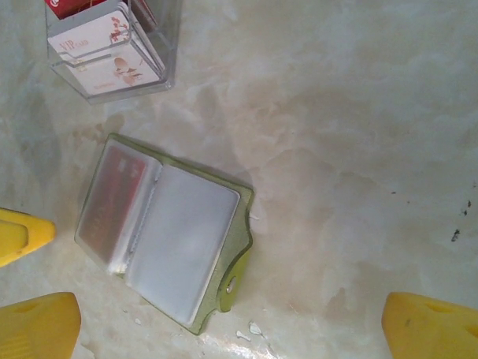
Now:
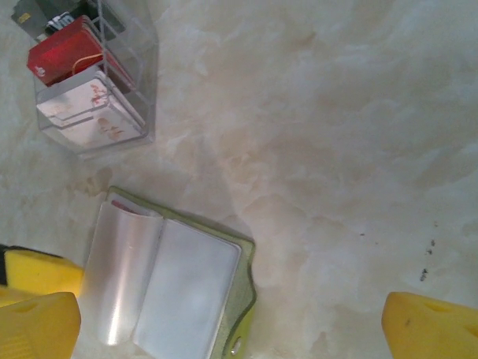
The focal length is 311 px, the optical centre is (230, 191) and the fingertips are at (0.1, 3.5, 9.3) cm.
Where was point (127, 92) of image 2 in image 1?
[149, 31]
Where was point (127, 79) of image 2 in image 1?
[150, 16]
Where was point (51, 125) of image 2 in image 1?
[62, 61]
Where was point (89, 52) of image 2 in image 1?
out of view
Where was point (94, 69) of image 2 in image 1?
out of view
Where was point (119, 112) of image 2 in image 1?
[140, 51]
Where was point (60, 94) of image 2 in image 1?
[75, 27]
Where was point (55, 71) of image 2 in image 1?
[70, 1]
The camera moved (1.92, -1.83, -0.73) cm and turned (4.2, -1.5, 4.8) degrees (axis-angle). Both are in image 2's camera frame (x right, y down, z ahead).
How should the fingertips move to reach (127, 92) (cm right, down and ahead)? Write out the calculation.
Same point in image 1: (149, 31)
Lens distortion: small
Corrected for the turn = (149, 31) rotated by (-4.2, 1.5, -4.8) degrees = (149, 66)
Disparity in y = 66 − 92 = -26 px
Pixels from centre = 66 − 191 = -125 px
Depth = (focal length × move down − pixels from centre × move ahead) ÷ disparity = (311 × (-1.83) − (-125) × (-0.73)) ÷ (-26) = (-569.13 − 91.25) ÷ (-26) = -660.38 ÷ (-26) = 25.4 cm
Right of the camera = (x − centre x) × depth ÷ focal length = (127 − 230) × 25.4 ÷ 311 = -8.4 cm
Down from the camera = (y − centre y) × depth ÷ focal length = (92 − 191) × 25.4 ÷ 311 = -8.1 cm
Offset = (right, down, depth) − fingertips = (-8.4, -8.1, 25.4) − (0.1, 3.5, 9.3) = (-8.5, -11.6, 16.1) cm
Is that point where the fingertips would close? no
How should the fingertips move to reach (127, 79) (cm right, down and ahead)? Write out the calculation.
Same point in image 1: (150, 16)
Lens distortion: small
Corrected for the turn = (150, 16) rotated by (-4.2, 1.5, -4.8) degrees = (149, 52)
Disparity in y = 52 − 79 = -27 px
Pixels from centre = 52 − 191 = -139 px
Depth = (focal length × move down − pixels from centre × move ahead) ÷ disparity = (311 × (-1.83) − (-139) × (-0.73)) ÷ (-27) = (-569.13 − 101.47) ÷ (-27) = -670.6 ÷ (-27) = 24.8 cm
Right of the camera = (x − centre x) × depth ÷ focal length = (127 − 230) × 24.8 ÷ 311 = -8.2 cm
Down from the camera = (y − centre y) × depth ÷ focal length = (79 − 191) × 24.8 ÷ 311 = -8.9 cm
Offset = (right, down, depth) − fingertips = (-8.2, -8.9, 24.8) − (0.1, 3.5, 9.3) = (-8.3, -12.4, 15.5) cm
Is that point where the fingertips would close? no
